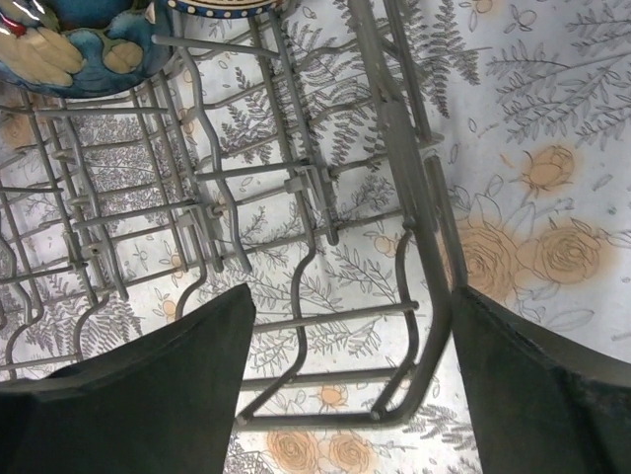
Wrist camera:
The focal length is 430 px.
Can you tell how much farther the camera is from the surface at (20, 296) than from the surface at (144, 409)?
a) 212 millimetres
b) 322 millimetres
b)
Give me the direct distance from the surface at (259, 443) to the surface at (20, 296).
a) 524 millimetres
b) 1042 millimetres
c) 263 millimetres
c)
The surface at (459, 105) or the surface at (296, 193), which one's closer?
a) the surface at (459, 105)
b) the surface at (296, 193)
a)
